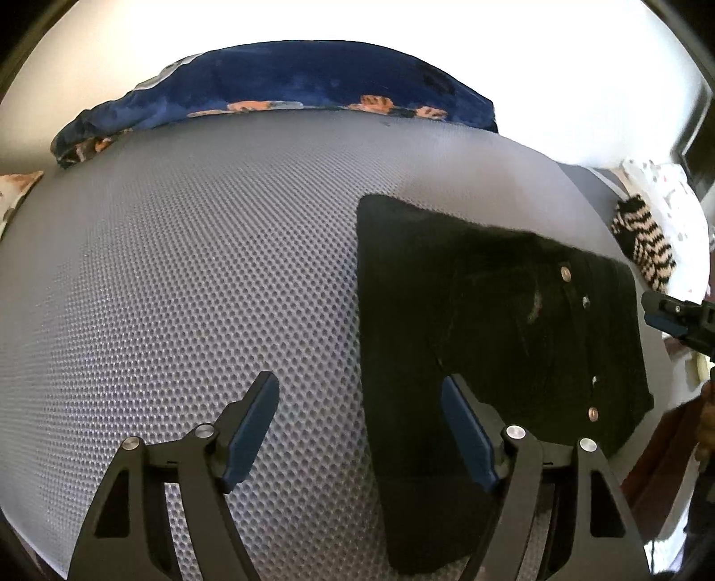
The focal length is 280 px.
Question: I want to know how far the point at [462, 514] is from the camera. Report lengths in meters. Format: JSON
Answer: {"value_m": 0.104}

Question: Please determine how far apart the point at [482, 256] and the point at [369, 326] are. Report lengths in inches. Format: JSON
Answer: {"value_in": 3.5}

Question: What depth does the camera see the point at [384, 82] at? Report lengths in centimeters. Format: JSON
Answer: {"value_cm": 31.2}

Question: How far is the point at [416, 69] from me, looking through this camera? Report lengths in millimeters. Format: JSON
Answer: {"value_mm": 309}

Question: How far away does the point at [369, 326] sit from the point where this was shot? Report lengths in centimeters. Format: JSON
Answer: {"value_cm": 16.1}

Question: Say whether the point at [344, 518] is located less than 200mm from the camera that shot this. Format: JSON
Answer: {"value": true}

